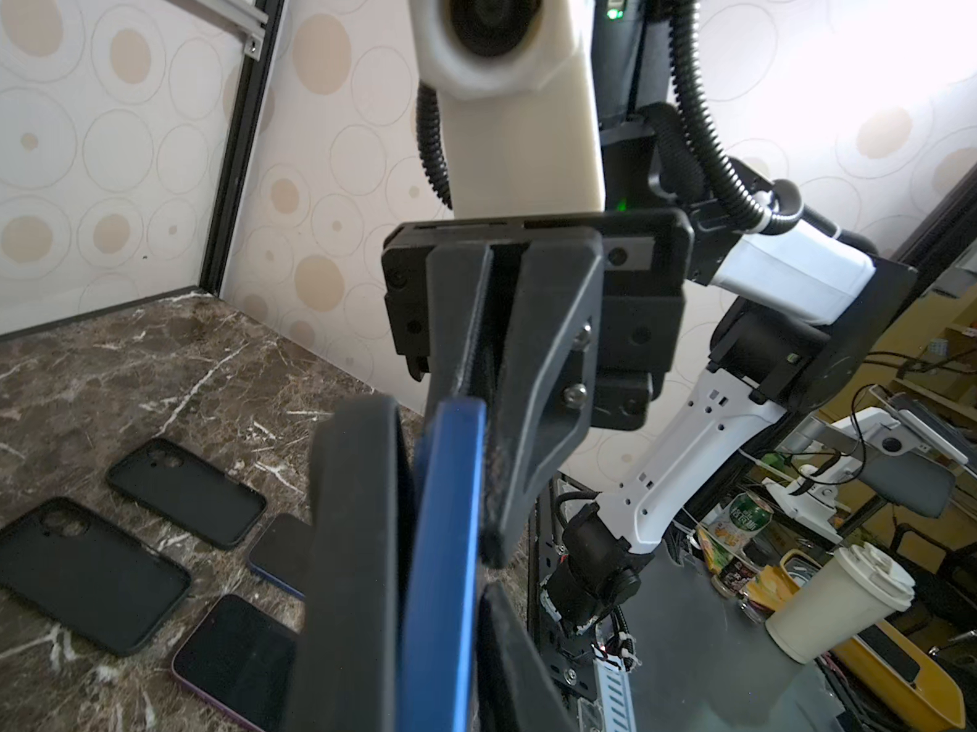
For the black phone case at 90,576, what's the left/right correction for the gripper?
1) right by 11 inches 2) left by 11 inches
2

Would moving the gripper 20 inches in its pointing direction leave it still before the black phone case at 90,576?
1) No 2) Yes
1

